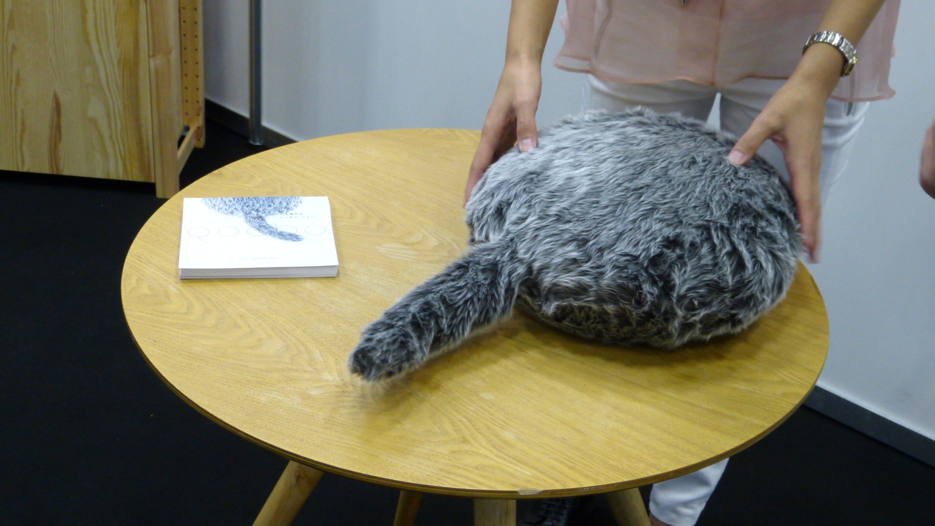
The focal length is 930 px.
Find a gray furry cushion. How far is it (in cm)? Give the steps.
Pixel: (607, 244)
Edge pixels: (364, 330), (790, 196)
Span in the image = sqrt((790 - 364)^2 + (330 - 196)^2) = 447 px
Real span ≈ 42.7 cm
Depth = focal length * real span / span in the image = 930 * 42.7 / 447 = 88.8 cm
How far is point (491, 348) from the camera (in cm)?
92.6
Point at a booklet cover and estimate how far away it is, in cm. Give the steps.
Pixel: (257, 238)
Edge pixels: (182, 238), (334, 238)
Span in the image = 334 - 182 = 152 px
Real span ≈ 17.0 cm
Depth = focal length * real span / span in the image = 930 * 17.0 / 152 = 104.0 cm
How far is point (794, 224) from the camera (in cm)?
93.1
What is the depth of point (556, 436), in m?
0.826
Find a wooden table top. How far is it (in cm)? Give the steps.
Pixel: (469, 388)
Edge pixels: (127, 271), (778, 422)
Span in the image = sqrt((778 - 127)^2 + (422 - 271)^2) = 668 px
Real span ≈ 64.3 cm
Depth = focal length * real span / span in the image = 930 * 64.3 / 668 = 89.5 cm
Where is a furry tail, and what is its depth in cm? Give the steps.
Pixel: (441, 312)
Edge pixels: (353, 372), (518, 258)
Span in the image = sqrt((518 - 353)^2 + (372 - 258)^2) = 201 px
Real span ≈ 18.6 cm
Depth = focal length * real span / span in the image = 930 * 18.6 / 201 = 86.1 cm
